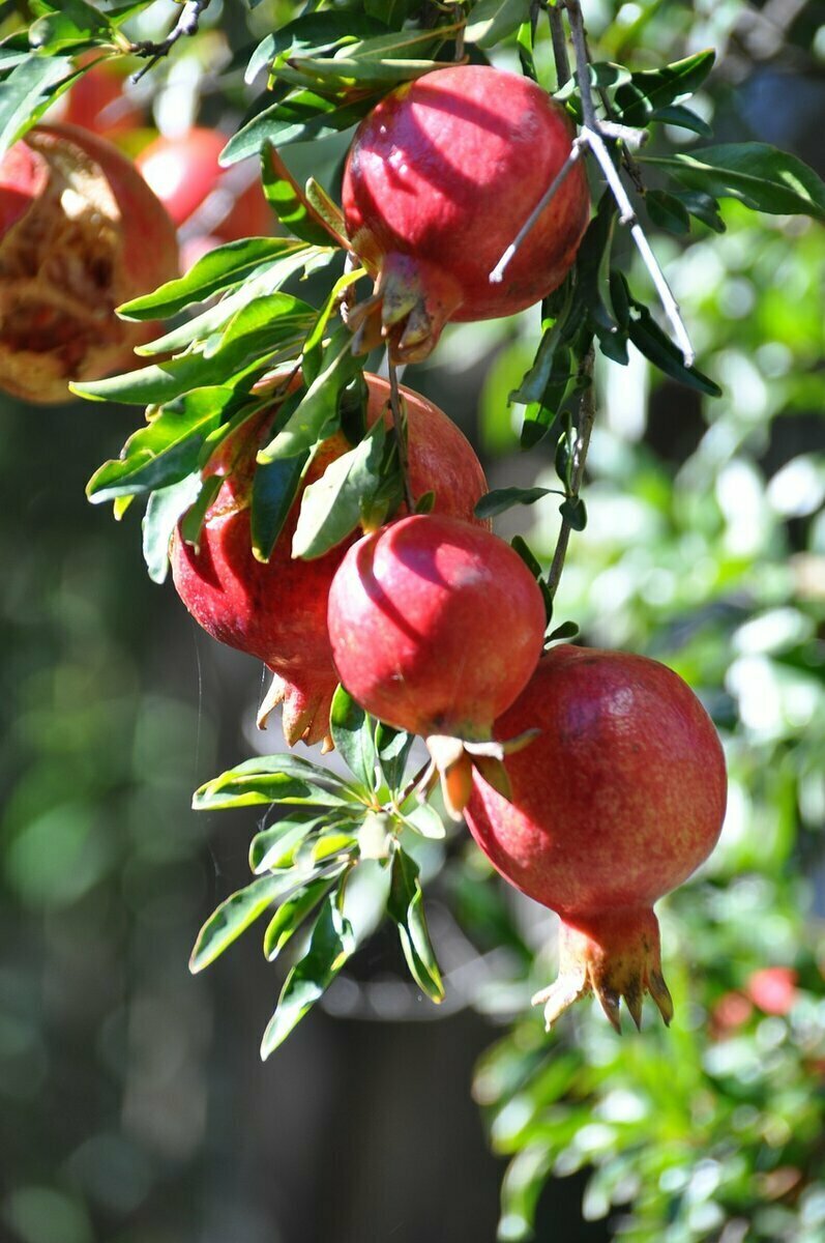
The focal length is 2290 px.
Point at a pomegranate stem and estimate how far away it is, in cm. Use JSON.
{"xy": [577, 467], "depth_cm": 71.0}
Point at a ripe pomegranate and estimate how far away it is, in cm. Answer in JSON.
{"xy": [603, 814], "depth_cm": 65.6}
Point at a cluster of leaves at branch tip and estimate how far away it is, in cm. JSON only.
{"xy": [327, 859], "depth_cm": 74.1}
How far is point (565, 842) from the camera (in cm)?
66.0
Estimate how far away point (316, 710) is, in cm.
71.4
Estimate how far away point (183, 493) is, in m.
0.659
